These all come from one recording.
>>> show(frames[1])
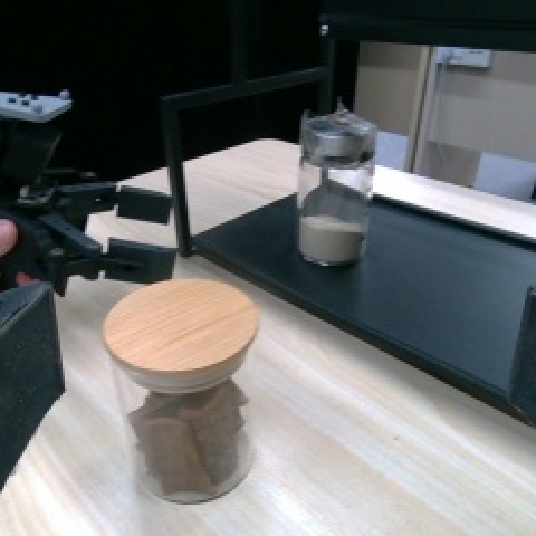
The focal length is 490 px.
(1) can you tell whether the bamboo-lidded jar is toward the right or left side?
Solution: Left.
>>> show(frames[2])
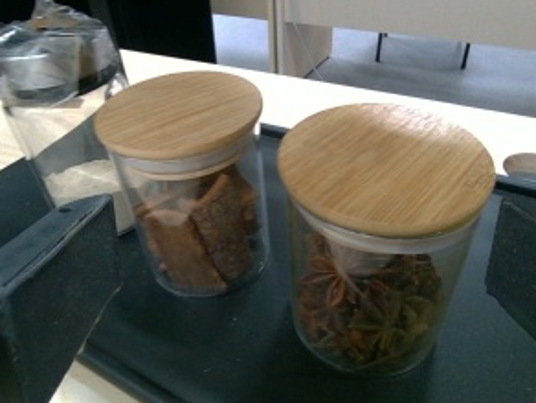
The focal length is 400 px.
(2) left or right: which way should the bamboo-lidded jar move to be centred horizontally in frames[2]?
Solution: Left.
